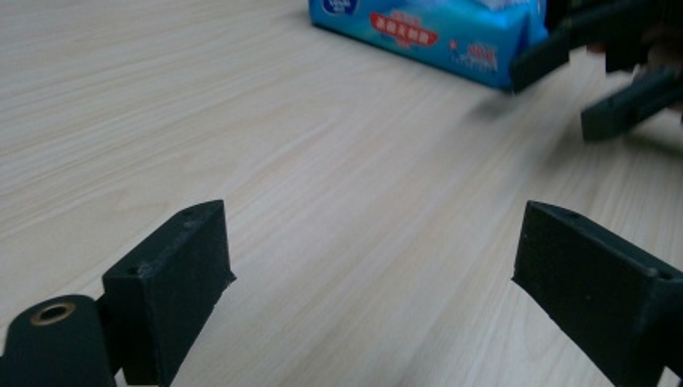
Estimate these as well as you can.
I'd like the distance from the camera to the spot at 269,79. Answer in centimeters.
It's roughly 26.0 centimeters from the lens.

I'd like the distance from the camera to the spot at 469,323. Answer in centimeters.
It's roughly 14.8 centimeters from the lens.

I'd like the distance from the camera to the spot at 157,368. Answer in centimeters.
It's roughly 6.4 centimeters from the lens.

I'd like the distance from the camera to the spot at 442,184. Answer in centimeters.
It's roughly 20.5 centimeters from the lens.

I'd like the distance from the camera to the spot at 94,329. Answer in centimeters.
It's roughly 5.3 centimeters from the lens.

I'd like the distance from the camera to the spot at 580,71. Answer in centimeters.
It's roughly 34.6 centimeters from the lens.

